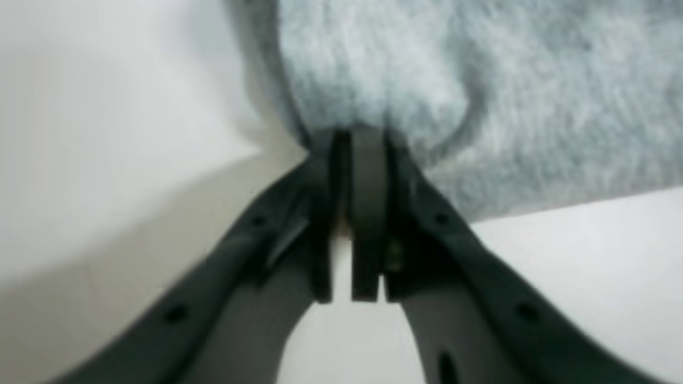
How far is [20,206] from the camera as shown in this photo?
0.13m

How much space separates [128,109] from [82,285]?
0.06m

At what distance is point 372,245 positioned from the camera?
92 mm

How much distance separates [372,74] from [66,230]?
0.360ft

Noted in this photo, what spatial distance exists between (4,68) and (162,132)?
54 mm

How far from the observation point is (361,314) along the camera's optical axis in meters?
0.13

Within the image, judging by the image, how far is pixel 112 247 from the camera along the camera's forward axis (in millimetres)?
132

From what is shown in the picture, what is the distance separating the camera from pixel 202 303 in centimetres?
6.5

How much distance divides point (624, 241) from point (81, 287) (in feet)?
0.57

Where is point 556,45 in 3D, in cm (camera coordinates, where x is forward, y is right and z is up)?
(11.3, 6.3, 4.3)

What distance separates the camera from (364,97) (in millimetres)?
108

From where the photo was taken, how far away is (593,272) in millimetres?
123

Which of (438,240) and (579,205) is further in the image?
(579,205)

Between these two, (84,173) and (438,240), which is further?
(84,173)

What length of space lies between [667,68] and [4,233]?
212 millimetres

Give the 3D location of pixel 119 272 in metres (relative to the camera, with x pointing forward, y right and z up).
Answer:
(0.133, -0.071, -0.026)

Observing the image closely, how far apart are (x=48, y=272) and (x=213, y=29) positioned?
9.5 centimetres

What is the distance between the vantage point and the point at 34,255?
0.13m

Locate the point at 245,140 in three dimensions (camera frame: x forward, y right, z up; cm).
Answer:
(12.6, -3.0, 1.6)

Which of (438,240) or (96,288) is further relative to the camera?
(96,288)

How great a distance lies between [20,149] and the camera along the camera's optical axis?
0.428 ft
